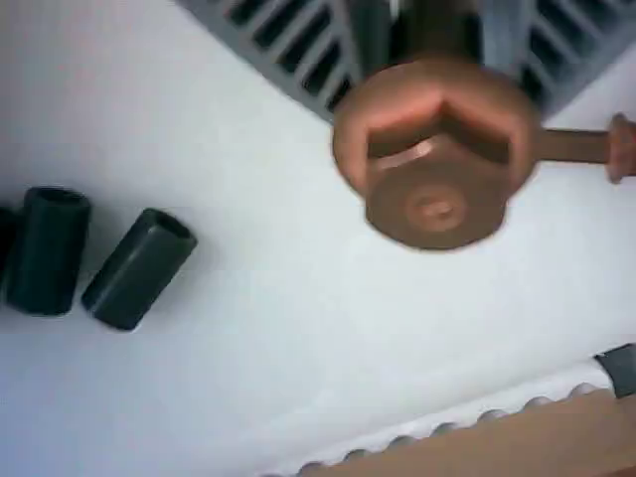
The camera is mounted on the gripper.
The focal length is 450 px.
distance from camera to point (x=187, y=459), in meters? Answer: approx. 0.236 m
Checking: how far is point (x=58, y=456) from my camera right now, in meters? Answer: approx. 0.235 m
Distance from point (x=125, y=439) to point (x=58, y=456), in meters? Answer: approx. 0.036 m
How far does point (x=60, y=449) lie from the point of view of this shot, in meters? Answer: approx. 0.235 m
Camera-to-point (x=125, y=439) range, in meters? Answer: approx. 0.236 m
Could you work out the distance between point (x=60, y=449) and point (x=187, y=459), in meters? Answer: approx. 0.066 m
